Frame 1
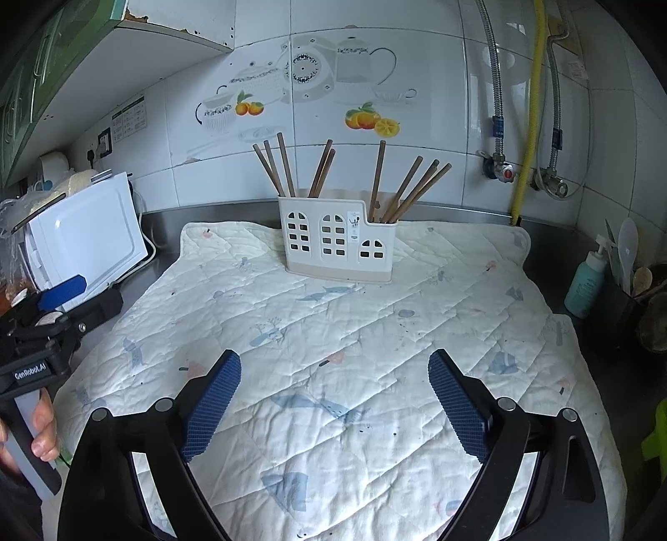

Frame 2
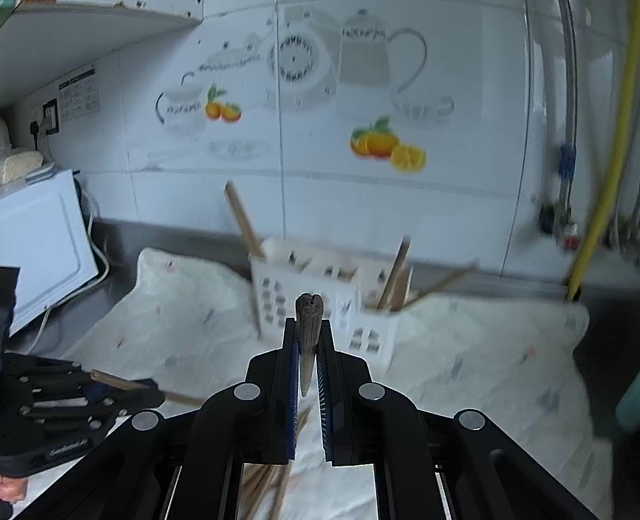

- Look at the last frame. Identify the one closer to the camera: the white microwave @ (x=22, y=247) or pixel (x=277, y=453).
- pixel (x=277, y=453)
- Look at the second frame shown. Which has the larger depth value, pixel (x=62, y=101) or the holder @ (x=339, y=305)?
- pixel (x=62, y=101)
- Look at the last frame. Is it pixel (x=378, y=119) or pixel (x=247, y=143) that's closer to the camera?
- pixel (x=378, y=119)
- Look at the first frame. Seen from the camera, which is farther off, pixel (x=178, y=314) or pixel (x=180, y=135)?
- pixel (x=180, y=135)
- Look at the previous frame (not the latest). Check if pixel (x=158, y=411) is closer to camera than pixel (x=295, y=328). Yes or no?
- yes
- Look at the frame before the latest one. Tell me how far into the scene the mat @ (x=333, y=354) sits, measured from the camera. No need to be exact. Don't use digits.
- thirty centimetres
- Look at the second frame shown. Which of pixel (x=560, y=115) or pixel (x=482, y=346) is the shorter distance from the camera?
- pixel (x=560, y=115)
